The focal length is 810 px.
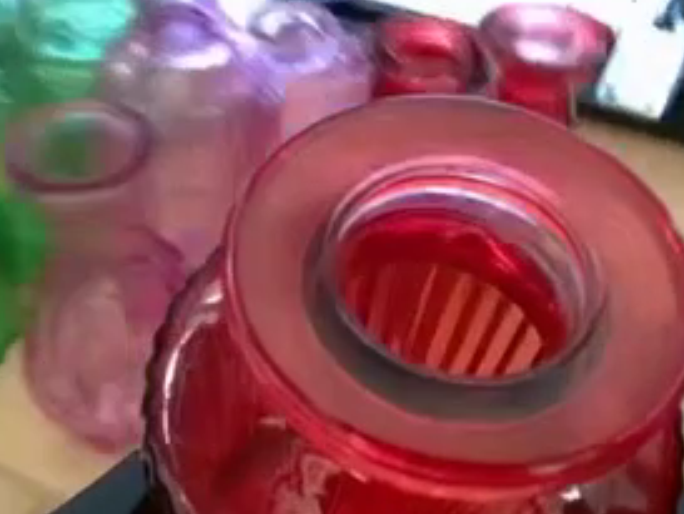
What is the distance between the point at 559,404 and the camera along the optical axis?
69 mm

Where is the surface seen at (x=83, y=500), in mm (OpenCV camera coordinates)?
(-28, 26, 83)

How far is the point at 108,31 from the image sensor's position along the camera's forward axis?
1.029 ft

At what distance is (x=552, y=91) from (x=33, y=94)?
0.569 ft

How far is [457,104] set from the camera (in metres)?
0.09

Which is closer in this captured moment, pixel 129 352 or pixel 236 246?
pixel 236 246

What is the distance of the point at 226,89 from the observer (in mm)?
243

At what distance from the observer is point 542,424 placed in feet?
0.22

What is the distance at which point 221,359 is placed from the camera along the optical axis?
79mm

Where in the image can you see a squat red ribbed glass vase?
(424,419)

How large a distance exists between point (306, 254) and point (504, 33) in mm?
207

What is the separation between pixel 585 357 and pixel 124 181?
5.79 inches

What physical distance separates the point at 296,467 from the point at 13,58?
9.58 inches

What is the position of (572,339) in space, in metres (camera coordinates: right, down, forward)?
(0.021, 0.008, 0.074)

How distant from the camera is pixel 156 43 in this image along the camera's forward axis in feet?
0.78

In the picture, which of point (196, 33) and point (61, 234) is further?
point (196, 33)

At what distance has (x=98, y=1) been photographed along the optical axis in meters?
0.31

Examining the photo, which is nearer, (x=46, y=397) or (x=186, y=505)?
(x=186, y=505)
